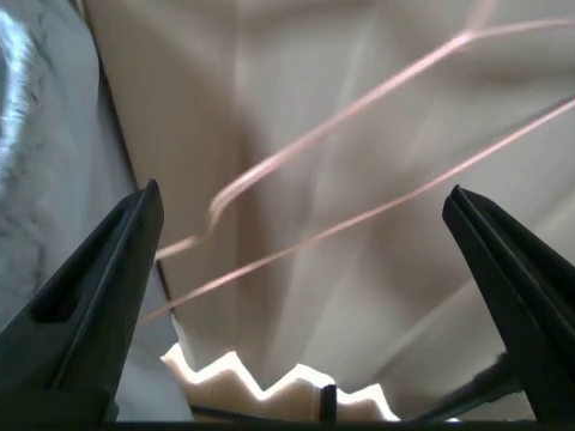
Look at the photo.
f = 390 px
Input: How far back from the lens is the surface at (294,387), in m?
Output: 1.032 m
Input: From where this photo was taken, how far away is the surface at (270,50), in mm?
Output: 364 mm
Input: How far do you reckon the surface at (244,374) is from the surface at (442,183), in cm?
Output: 77.0 cm
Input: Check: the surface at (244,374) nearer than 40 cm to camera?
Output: No
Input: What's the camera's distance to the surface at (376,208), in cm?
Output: 55.1 cm
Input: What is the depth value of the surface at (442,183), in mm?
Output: 500 mm
